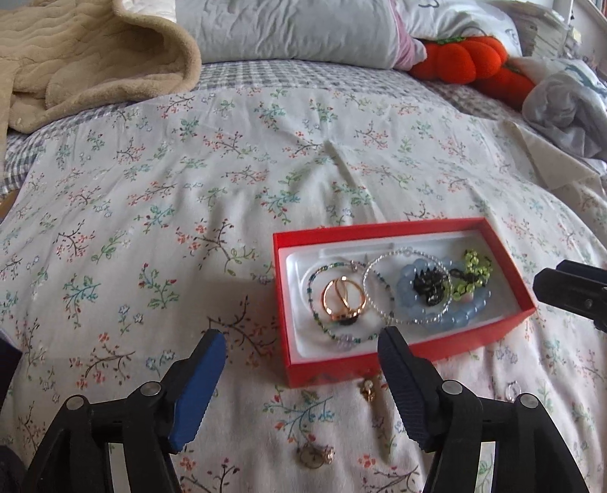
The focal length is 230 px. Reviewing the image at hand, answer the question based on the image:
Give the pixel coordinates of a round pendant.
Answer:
(315, 455)

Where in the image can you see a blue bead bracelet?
(467, 315)

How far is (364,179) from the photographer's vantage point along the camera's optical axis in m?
0.310

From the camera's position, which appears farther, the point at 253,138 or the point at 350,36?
the point at 350,36

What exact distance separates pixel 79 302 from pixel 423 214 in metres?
0.354

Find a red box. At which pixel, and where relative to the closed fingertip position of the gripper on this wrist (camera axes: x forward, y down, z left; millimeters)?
(379, 230), offset (68, -53, -55)

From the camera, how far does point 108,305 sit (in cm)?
19.3

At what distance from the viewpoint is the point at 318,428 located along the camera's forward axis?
159 mm

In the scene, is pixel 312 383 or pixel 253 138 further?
pixel 253 138

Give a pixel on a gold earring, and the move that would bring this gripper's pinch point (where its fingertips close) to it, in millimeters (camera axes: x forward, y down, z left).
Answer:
[368,391], offset (47, 61, -46)

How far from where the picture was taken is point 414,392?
0.073m

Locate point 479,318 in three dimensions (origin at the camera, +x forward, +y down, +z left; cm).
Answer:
(16.5, 4.4, -12.3)

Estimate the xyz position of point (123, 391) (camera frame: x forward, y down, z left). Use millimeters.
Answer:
(152, 98, 130)

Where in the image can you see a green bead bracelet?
(476, 266)

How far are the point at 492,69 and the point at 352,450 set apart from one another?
3.072ft

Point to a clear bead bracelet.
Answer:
(367, 288)

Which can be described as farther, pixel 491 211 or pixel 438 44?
pixel 438 44

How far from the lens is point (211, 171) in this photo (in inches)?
12.93

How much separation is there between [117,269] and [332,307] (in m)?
0.195

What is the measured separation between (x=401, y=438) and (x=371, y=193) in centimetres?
24.0

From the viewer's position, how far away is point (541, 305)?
216 mm

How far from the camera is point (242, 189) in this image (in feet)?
0.967

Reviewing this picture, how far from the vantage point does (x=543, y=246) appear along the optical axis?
0.270 meters
